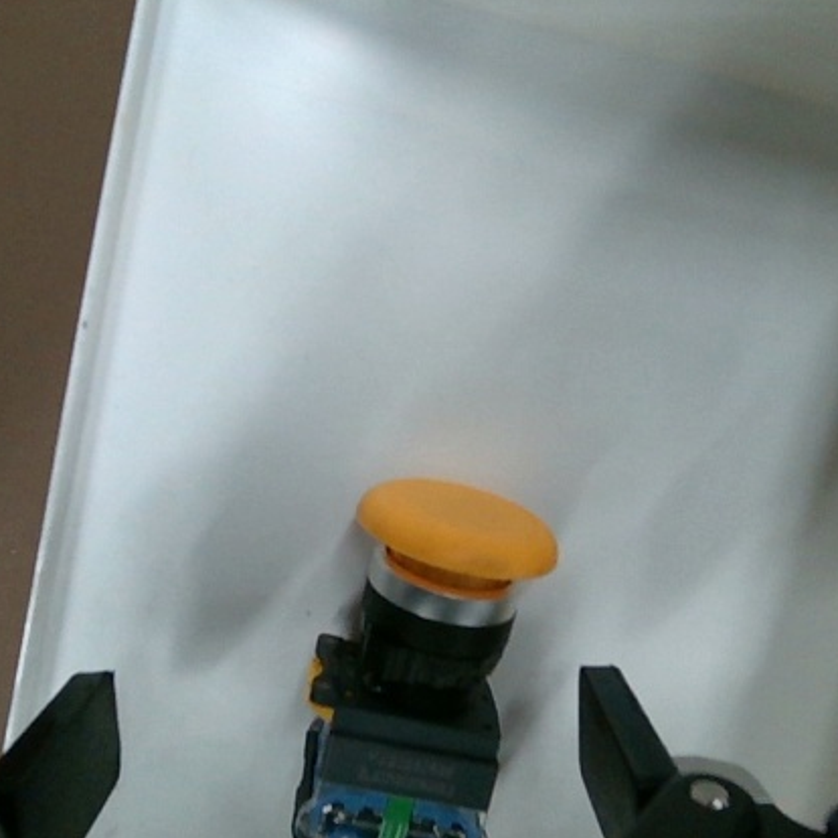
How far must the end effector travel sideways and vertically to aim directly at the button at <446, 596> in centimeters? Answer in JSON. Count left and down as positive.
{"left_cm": -2.0, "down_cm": -2.3}
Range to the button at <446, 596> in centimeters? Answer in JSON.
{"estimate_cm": 14.9}
